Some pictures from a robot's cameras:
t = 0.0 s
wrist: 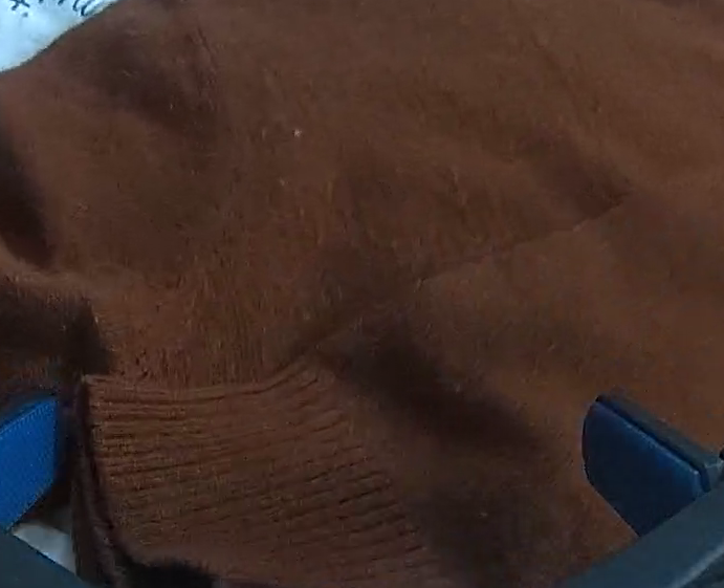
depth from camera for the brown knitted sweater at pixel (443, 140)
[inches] 8.7 inches
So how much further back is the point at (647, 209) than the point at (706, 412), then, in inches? 1.6 inches
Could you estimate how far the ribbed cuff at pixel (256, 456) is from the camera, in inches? 6.2 inches
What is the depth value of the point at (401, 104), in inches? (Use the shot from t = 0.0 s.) 8.9 inches
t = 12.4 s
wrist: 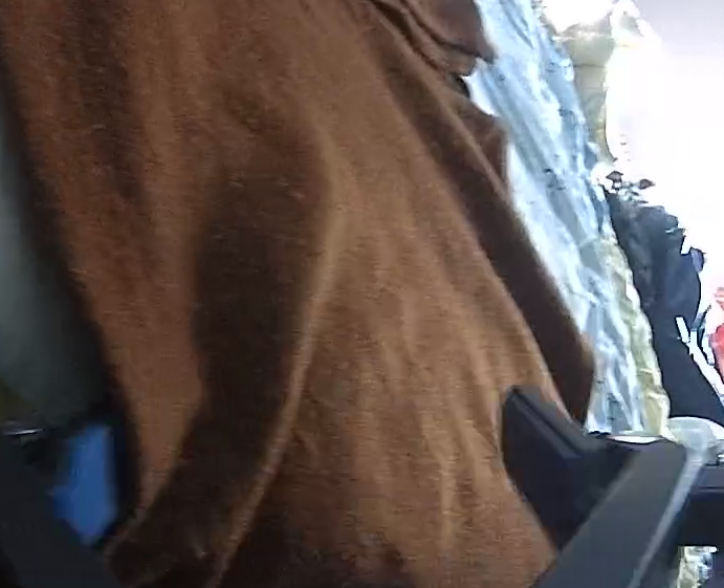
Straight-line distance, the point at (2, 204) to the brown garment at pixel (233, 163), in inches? 2.8 inches
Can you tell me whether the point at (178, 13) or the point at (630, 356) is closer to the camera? the point at (178, 13)
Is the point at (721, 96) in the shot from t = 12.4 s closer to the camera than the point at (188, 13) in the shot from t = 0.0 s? nope
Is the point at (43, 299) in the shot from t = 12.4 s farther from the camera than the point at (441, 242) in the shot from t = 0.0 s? nope
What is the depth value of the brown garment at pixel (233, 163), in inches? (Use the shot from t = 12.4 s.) 7.2 inches
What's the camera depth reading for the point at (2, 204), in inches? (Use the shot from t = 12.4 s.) 4.8 inches
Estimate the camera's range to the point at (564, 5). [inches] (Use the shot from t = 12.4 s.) 46.3 inches
